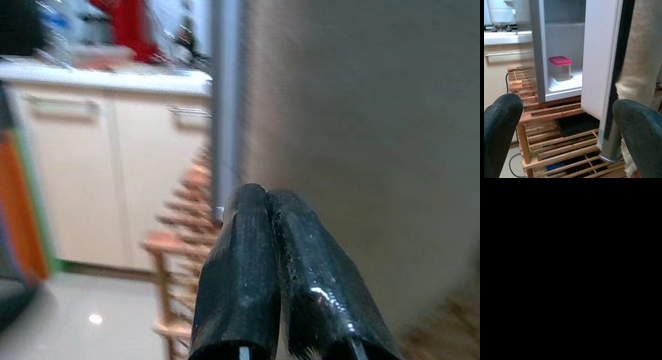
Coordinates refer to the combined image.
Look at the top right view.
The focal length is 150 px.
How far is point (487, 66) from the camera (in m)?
0.76
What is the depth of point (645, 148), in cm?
7.0
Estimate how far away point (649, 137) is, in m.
0.07
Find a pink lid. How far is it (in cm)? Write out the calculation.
Position in the image: (560, 60)
Edges: (550, 60), (571, 60)
Size in pixels = 571 - 550 = 21 px
True size ≈ 7.4 cm
Distance = focal length × true size / size in pixels = 150 × 7.4 / 21 = 52.9 cm
